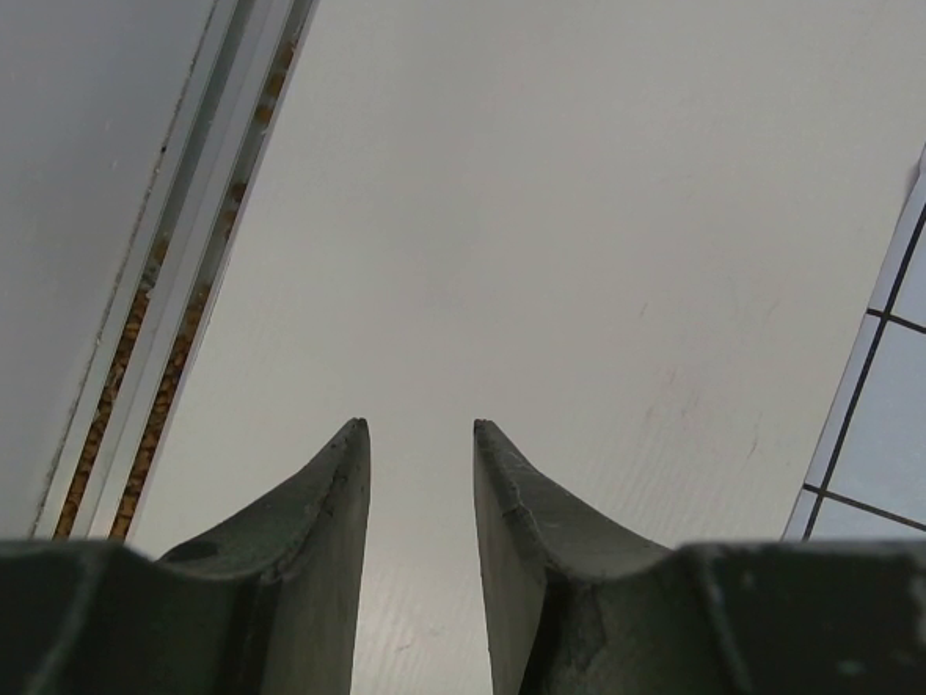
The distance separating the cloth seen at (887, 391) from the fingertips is 235mm.
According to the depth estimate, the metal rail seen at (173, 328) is 291mm from the camera.
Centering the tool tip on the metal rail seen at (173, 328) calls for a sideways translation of 119mm left.
